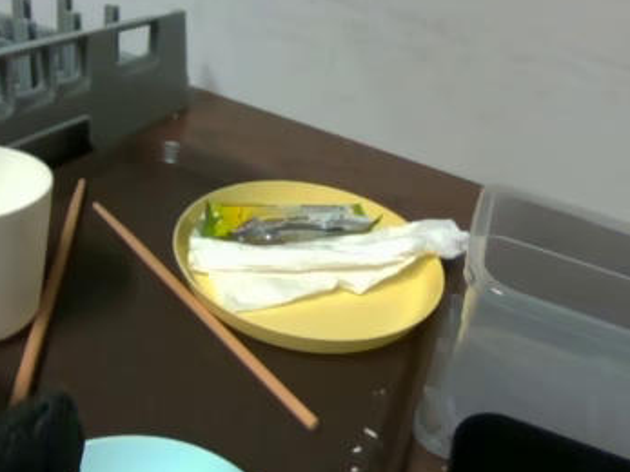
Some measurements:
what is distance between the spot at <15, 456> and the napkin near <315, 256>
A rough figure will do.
~32 cm

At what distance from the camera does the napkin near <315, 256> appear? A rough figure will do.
~40 cm

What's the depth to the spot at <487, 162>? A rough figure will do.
~59 cm

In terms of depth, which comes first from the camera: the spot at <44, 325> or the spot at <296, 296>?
the spot at <44, 325>

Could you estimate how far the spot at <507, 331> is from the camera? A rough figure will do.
~26 cm

